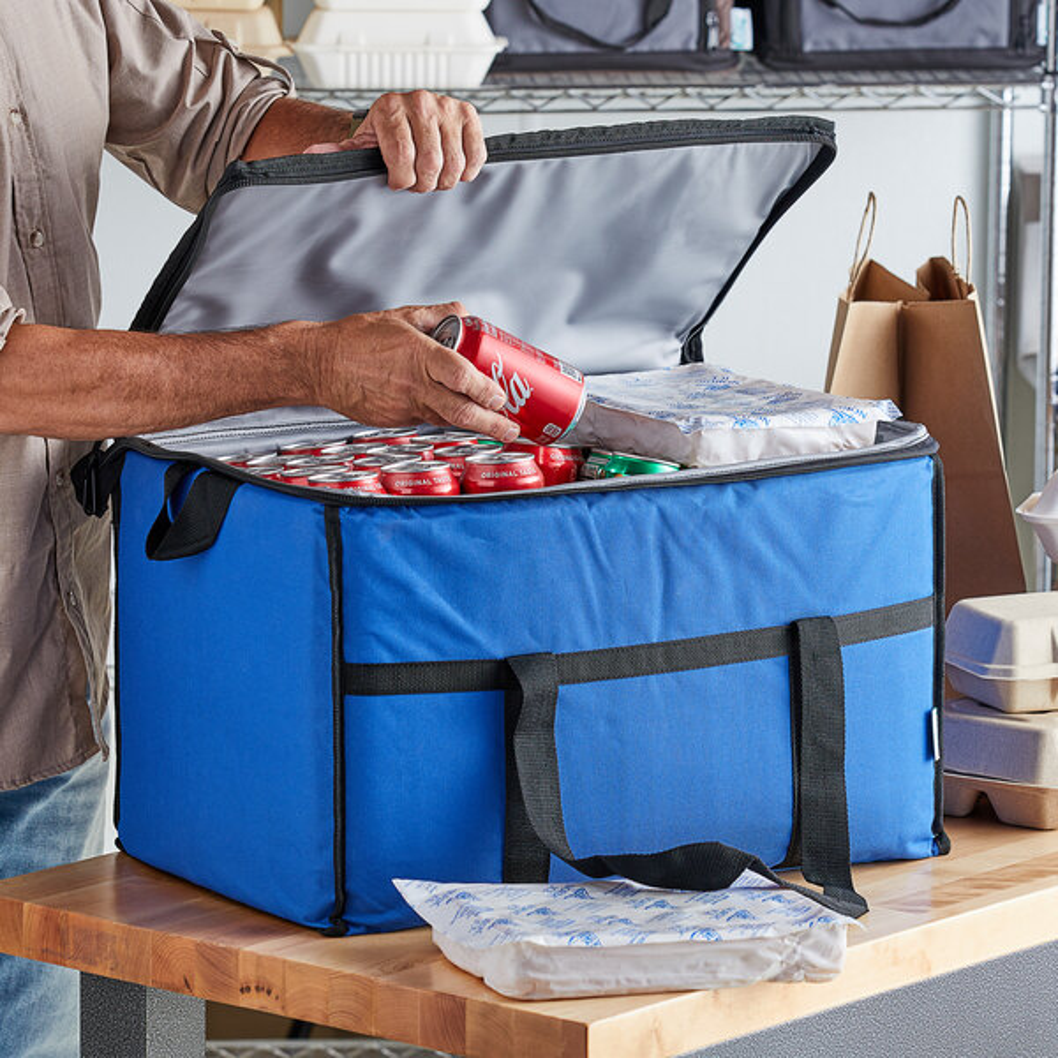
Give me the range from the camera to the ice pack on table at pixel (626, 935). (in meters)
1.80
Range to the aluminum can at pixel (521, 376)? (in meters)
2.04
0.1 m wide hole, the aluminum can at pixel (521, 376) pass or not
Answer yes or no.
Yes
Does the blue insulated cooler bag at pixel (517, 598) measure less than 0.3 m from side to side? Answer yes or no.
No
